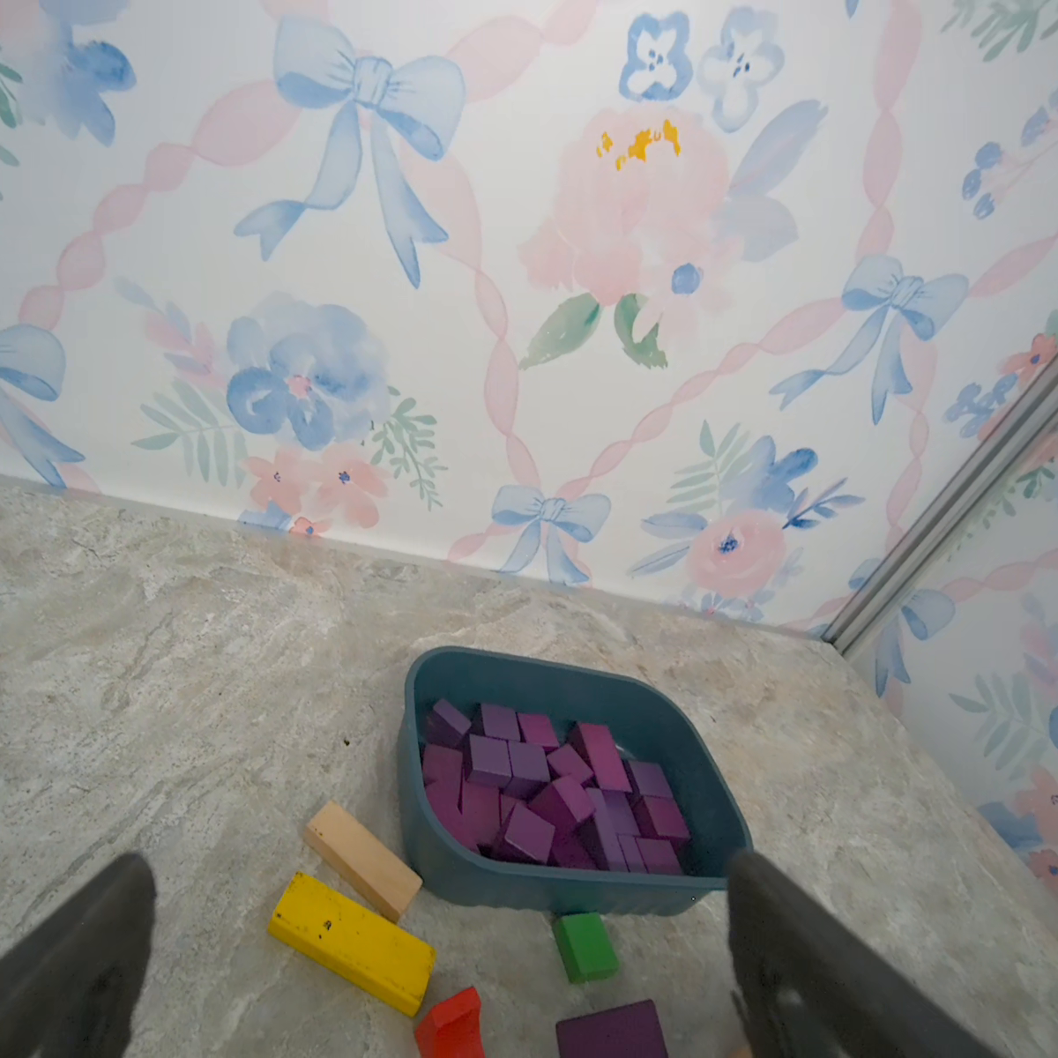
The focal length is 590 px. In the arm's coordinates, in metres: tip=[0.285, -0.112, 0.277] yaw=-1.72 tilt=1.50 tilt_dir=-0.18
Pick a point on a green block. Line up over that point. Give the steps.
Green block: at (581, 935)
Where the gripper would land: below the picture
Error right in the picture ≈ 0.176 m
Error up in the picture ≈ 0.136 m
Picture right, in the arm's axes = (cos(yaw), sin(yaw)) = (cos(-1.72), sin(-1.72)) = (-0.149, -0.989)
Picture up, in the arm's axes = (-sin(yaw), cos(yaw)) = (0.989, -0.149)
Move = error right · picture right + error up · picture up = 0.176 · (-0.149, -0.989) + 0.136 · (0.989, -0.149) = (0.108, -0.194) m
Target = tip + move = (0.285, -0.112) + (0.108, -0.194) = (0.393, -0.306) m
Distance to move = √(0.108² + (-0.194)²) = 0.222 m
Lined up to begin with (within 0.02 m)? 0.222 ≥ 0.02, so no
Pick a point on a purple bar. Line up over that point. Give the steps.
Purple bar: at (498, 725)
Where the gripper would land: below the picture
Error right in the picture ≈ 0.124 m
Error up in the picture ≈ 0.260 m
Picture right, in the arm's axes = (cos(yaw), sin(yaw)) = (cos(-1.72), sin(-1.72)) = (-0.149, -0.989)
Picture up, in the arm's axes = (-sin(yaw), cos(yaw)) = (0.989, -0.149)
Move = error right · picture right + error up · picture up = 0.124 · (-0.149, -0.989) + 0.260 · (0.989, -0.149) = (0.239, -0.161) m
Target = tip + move = (0.285, -0.112) + (0.239, -0.161) = (0.524, -0.273) m
Distance to move = √(0.239² + (-0.161)²) = 0.288 m
Lined up to begin with (within 0.02 m)? 0.288 ≥ 0.02, so no
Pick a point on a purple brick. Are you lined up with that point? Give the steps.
Purple brick: at (446, 725)
Where the gripper would land: below the picture
Error right in the picture ≈ 0.083 m
Error up in the picture ≈ 0.250 m
Picture right, in the arm's axes = (cos(yaw), sin(yaw)) = (cos(-1.72), sin(-1.72)) = (-0.149, -0.989)
Picture up, in the arm's axes = (-sin(yaw), cos(yaw)) = (0.989, -0.149)
Move = error right · picture right + error up · picture up = 0.083 · (-0.149, -0.989) + 0.250 · (0.989, -0.149) = (0.235, -0.119) m
Target = tip + move = (0.285, -0.112) + (0.235, -0.119) = (0.520, -0.231) m
Distance to move = √(0.235² + (-0.119)²) = 0.263 m
Lined up (within 0.02 m)? 0.263 ≥ 0.02, so no
